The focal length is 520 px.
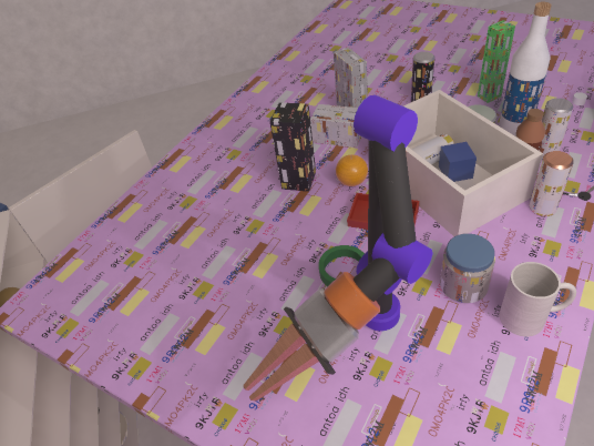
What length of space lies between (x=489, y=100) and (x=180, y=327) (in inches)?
37.79

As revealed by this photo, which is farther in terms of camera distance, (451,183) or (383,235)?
(451,183)

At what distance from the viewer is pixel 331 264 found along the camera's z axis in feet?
3.398

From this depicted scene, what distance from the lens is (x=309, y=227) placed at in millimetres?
1112

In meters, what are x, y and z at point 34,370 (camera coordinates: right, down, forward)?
(-0.577, 0.324, 1.136)

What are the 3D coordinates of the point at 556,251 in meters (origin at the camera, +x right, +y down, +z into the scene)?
(0.500, 0.054, 0.997)

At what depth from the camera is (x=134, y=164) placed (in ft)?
4.805

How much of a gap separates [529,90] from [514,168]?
26.5 centimetres

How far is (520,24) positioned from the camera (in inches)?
63.54

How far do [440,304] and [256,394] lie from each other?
1.317 feet

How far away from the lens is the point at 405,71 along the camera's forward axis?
1502mm

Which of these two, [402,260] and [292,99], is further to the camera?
[292,99]

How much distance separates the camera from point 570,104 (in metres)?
1.090

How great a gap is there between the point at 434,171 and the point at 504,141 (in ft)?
0.612

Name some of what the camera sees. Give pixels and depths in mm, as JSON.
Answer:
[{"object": "jar", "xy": [467, 267], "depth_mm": 869}, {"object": "cube", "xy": [457, 161], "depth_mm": 1115}, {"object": "mug", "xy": [529, 308], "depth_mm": 825}]

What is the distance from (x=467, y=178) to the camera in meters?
1.154

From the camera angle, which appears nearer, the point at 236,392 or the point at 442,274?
the point at 236,392

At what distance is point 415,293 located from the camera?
96.6 centimetres
